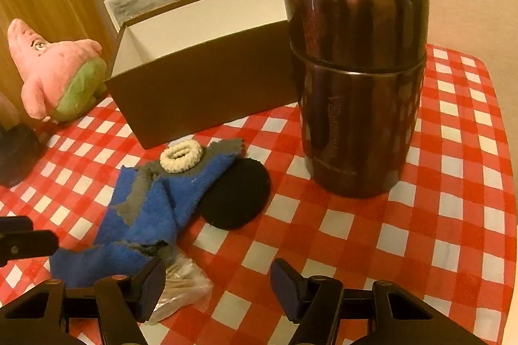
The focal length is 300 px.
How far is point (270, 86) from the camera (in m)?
0.35
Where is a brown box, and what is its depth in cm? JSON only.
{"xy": [201, 95], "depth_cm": 34.8}
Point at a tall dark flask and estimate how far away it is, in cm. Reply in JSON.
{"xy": [358, 88], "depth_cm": 17.8}
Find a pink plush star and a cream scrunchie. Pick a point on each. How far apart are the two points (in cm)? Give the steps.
Pink plush star: at (58, 71), depth ≈ 44.1 cm
Cream scrunchie: at (182, 156), depth ≈ 36.5 cm
Difference in the image plane ≈ 28.7 cm
Depth difference = 44.1 - 36.5 = 7.6 cm
Straight-line distance = sqrt(difference in the image plane^2 + depth difference^2) = sqrt(28.7^2 + 7.6^2) = 29.7 cm
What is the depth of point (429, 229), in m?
0.23
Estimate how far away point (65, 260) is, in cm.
29.4
